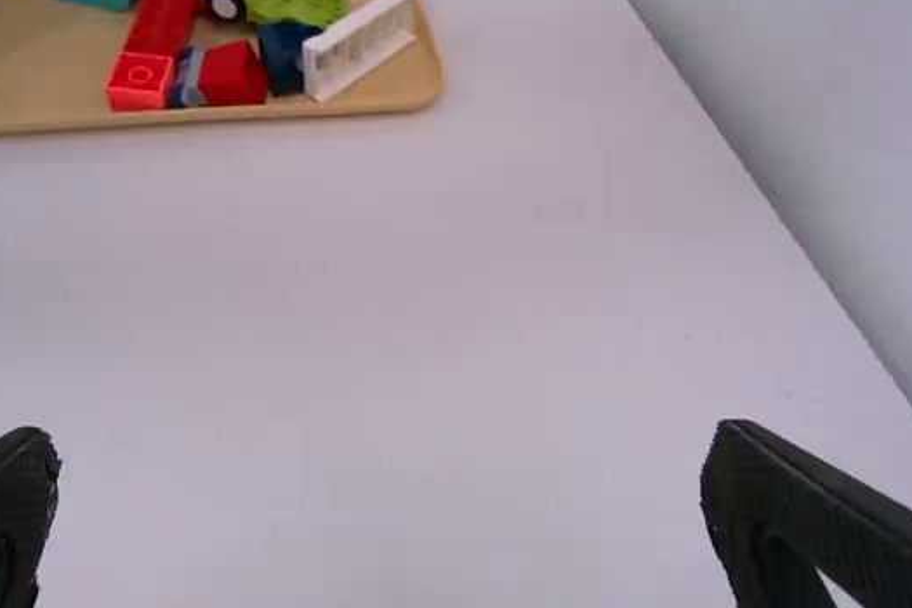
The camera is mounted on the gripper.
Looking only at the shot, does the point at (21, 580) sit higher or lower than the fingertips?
lower
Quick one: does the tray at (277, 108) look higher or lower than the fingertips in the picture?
higher
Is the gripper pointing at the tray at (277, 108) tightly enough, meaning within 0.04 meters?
no
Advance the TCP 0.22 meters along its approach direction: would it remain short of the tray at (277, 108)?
yes
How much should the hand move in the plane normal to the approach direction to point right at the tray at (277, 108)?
left by 0.065 meters / down by 0.049 meters
